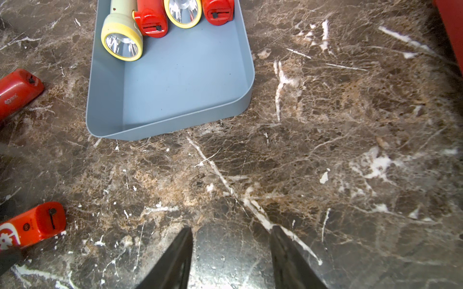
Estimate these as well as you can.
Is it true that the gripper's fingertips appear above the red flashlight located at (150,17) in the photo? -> No.
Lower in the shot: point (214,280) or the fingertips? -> Point (214,280) is lower in the shot.
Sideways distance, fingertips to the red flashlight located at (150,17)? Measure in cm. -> About 10.4 centimeters left, I think.
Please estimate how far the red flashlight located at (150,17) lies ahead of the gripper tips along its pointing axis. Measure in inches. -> About 7.4 inches along the axis.
